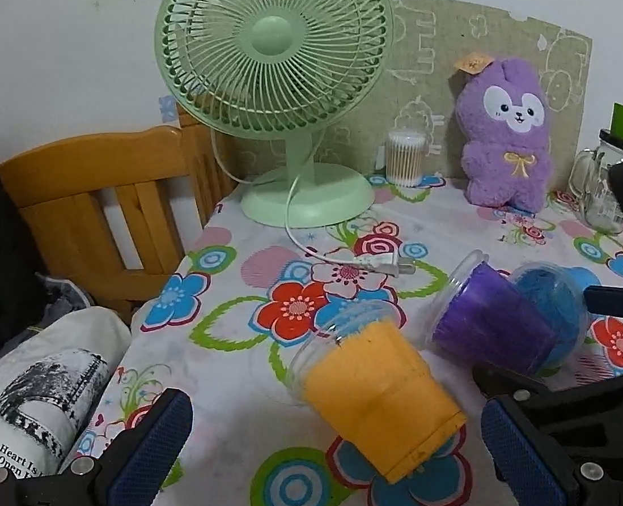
Can you tell how far the wooden chair seen at 105,203 is from the camera? Roughly is fine. 60 cm
How far does the camera sit from the purple cup seen at 493,322? Roughly is fine. 18 cm
Please identify which of the green fan seen at 275,50 and the orange cup seen at 380,399 is nearest the camera. the orange cup
Would you say the point at 507,256 sits under 80 cm away from the camera? True or false? true
